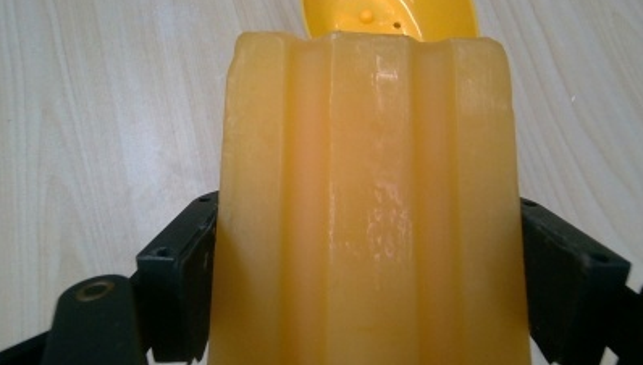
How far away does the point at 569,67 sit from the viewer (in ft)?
0.697

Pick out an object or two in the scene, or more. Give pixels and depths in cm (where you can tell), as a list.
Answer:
- orange block (369,209): 7.4 cm
- yellow bowl (388,12)

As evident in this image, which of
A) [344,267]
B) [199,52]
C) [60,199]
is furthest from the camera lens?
[199,52]

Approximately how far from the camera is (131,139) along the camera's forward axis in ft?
0.655

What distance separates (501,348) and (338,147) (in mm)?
54

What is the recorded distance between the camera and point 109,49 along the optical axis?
0.697ft

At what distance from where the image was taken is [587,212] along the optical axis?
19.3 centimetres

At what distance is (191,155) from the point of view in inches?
7.78

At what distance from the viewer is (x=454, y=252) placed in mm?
74

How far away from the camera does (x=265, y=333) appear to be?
73mm

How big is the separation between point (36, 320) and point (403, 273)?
0.198m

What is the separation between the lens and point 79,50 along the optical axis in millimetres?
212

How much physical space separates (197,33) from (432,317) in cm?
21.1

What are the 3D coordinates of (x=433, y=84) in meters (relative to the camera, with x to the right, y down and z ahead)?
(0.026, -0.022, 0.080)

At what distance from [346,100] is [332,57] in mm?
11

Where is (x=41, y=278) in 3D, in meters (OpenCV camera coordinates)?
(-0.145, 0.050, 0.181)

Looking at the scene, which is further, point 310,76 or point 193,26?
point 193,26

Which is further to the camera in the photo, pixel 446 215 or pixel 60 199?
pixel 60 199
